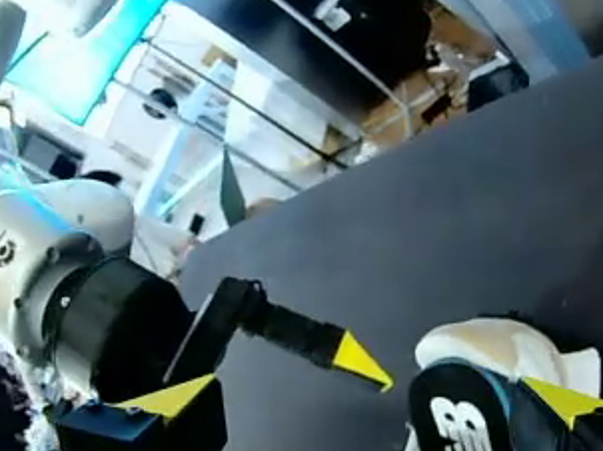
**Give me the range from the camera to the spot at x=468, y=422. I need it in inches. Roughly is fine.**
7

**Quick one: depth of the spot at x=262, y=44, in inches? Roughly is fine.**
73

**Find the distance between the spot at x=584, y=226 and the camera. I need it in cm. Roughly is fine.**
27

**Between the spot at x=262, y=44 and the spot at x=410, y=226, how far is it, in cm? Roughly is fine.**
170

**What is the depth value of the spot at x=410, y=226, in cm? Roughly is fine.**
43

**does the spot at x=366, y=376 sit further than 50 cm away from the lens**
nope

